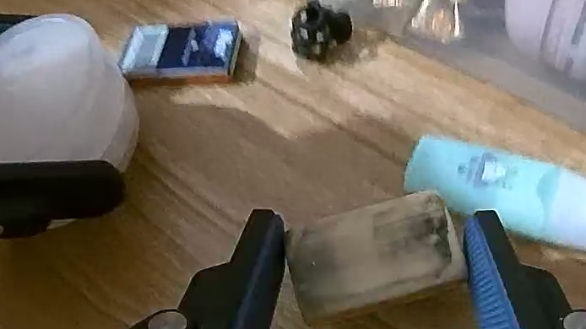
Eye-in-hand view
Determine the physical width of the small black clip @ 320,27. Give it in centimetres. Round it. That'd be about 2 cm.
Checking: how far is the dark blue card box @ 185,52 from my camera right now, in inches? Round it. 7 in.
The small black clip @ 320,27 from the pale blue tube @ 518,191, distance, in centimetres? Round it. It's about 9 cm.
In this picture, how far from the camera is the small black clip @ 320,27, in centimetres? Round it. It's roughly 19 cm from the lens.
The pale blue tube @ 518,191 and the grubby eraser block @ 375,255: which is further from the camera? The pale blue tube is further away.
